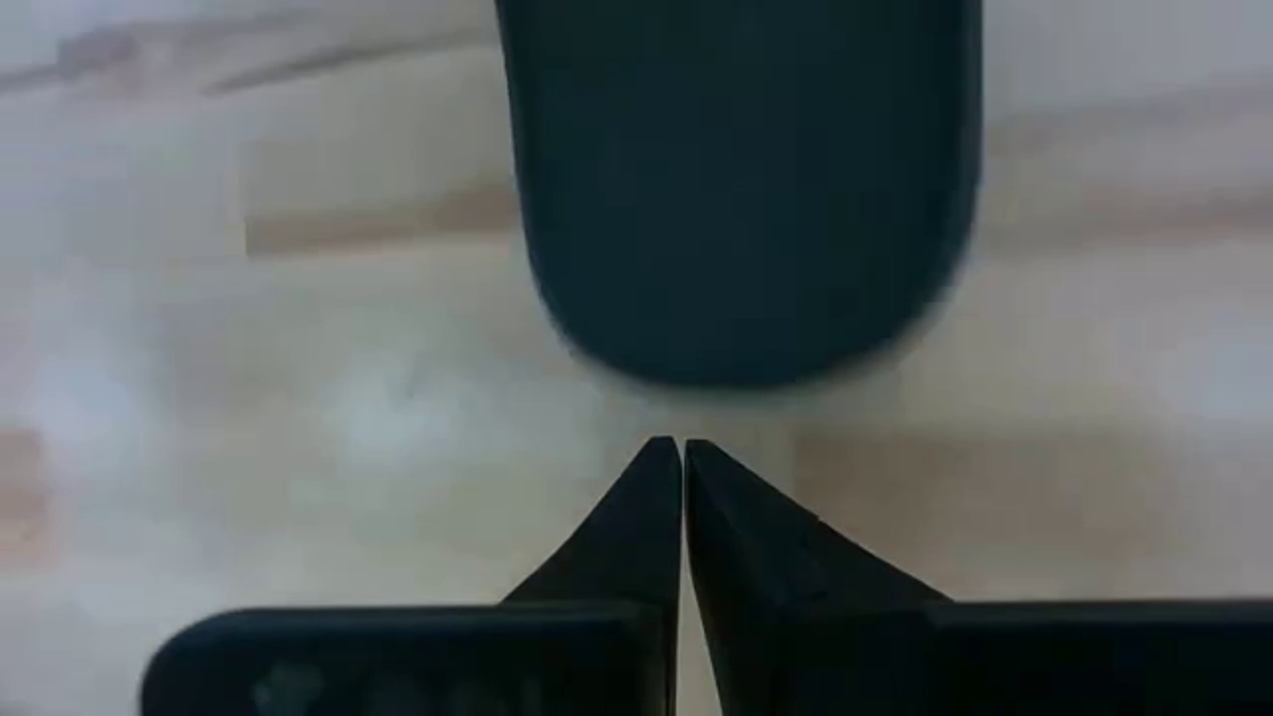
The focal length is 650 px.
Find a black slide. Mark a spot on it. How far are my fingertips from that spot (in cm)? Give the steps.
Where the fingertips would meet: pixel (697, 468), depth: about 10.9 cm
Black slide: pixel (748, 130), depth: about 12.6 cm
Forward = object depth - fingertip depth = 12.6 - 10.9 = 1.7 cm
Right of the fingertips: about 1.2 cm
Down from the fingertips: about -6.3 cm
Total distance = sqrt(forward^2 + right^2 + down^2) = sqrt(1.7^2 + 1.2^2 + (-6.3)^2) = 6.6 cm
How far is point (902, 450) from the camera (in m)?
0.123
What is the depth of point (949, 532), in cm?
12.1
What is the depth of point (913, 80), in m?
0.118
